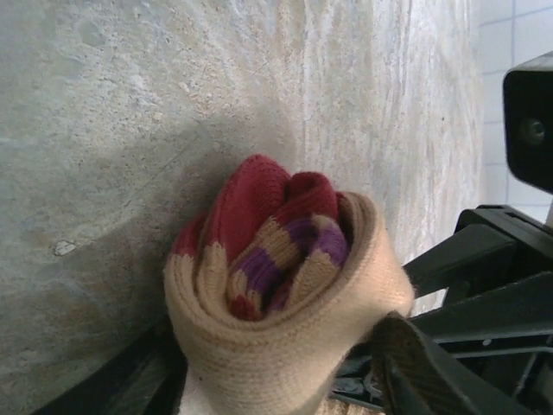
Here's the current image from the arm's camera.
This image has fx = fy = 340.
Question: i need the depth for the surface at (134, 42)
Answer: 8.4cm.

Question: the camera and the surface at (549, 277) more than 5.8cm apart?
Answer: Yes.

Question: The surface at (285, 195) to the surface at (115, 119), how far?
Answer: 5.2cm.

Question: How far does the surface at (115, 119) lie from the point of view of this shot?
Answer: 8.1cm.

Question: From the camera, how far is the surface at (285, 195)?
Answer: 10.7cm.

